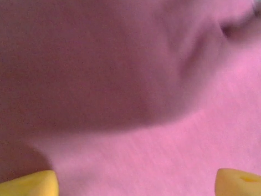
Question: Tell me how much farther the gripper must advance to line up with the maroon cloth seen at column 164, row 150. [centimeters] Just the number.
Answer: 3

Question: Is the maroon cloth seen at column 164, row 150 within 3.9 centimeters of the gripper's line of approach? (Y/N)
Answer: Y

